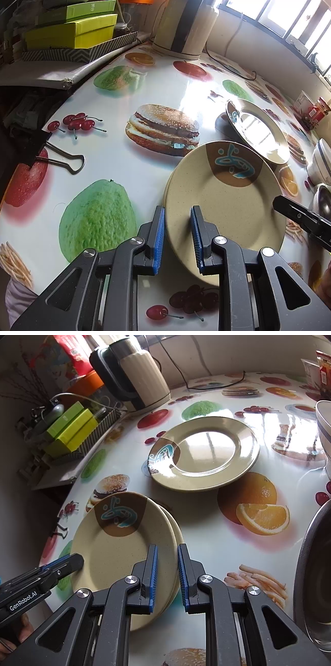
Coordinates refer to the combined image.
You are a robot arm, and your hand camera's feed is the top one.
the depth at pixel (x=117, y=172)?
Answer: Around 154 millimeters.
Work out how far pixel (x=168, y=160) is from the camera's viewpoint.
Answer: Around 174 millimeters.
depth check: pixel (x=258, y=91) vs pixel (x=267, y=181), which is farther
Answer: It's pixel (x=258, y=91).
